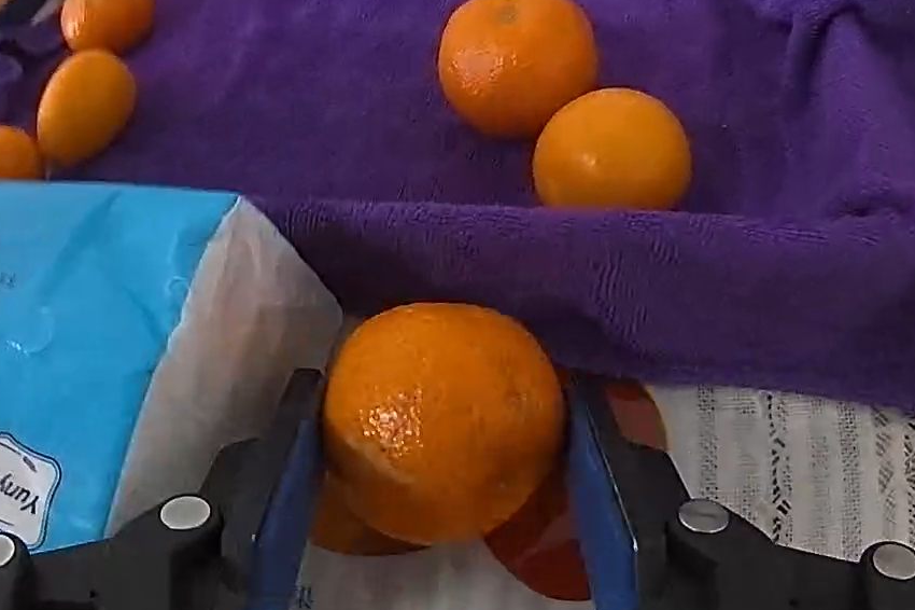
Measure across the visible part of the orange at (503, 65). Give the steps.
Actual span: about 4.1 cm
Edge pixels: (452, 107), (577, 5)
Span in pixels = sqrt((577 - 452)^2 + (107 - 5)^2) = 161 px
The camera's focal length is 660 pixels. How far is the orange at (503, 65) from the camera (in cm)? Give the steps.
Depth = focal length * actual span / span in pixels = 660 * 4.1 / 161 = 16.8 cm
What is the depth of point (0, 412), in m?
0.088
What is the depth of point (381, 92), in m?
0.197
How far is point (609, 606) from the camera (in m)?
0.072
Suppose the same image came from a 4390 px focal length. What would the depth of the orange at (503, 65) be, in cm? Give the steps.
Depth = focal length * actual span / span in pixels = 4390 * 4.1 / 161 = 111.8 cm
